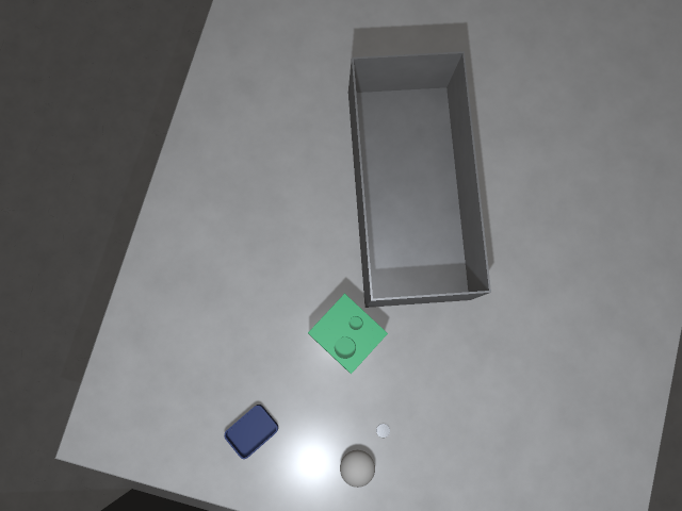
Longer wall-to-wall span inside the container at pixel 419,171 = 38.7 cm
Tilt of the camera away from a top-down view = 9 degrees
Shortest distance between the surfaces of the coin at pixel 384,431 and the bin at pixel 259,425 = 16.3 cm
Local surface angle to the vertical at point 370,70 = 0 degrees
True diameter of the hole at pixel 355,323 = 2.2 cm
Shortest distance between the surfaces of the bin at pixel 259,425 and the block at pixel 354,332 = 13.8 cm
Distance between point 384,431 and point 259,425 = 20.7 cm
